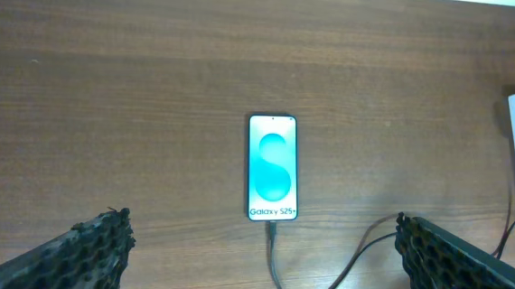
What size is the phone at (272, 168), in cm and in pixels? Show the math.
Physical size ~ 15.8 cm
Endpoints: (272, 115), (272, 219)
Size in pixels = 219 - 115 = 104 px
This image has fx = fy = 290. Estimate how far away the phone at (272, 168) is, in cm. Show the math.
Distance = focal length * physical size / size in pixels = 290 * 15.8 / 104 = 44.1 cm
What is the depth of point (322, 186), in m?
0.465
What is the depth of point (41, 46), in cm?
41.9
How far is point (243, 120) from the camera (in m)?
0.458
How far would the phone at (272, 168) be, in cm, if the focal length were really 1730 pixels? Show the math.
Distance = focal length * physical size / size in pixels = 1730 * 15.8 / 104 = 262.8 cm
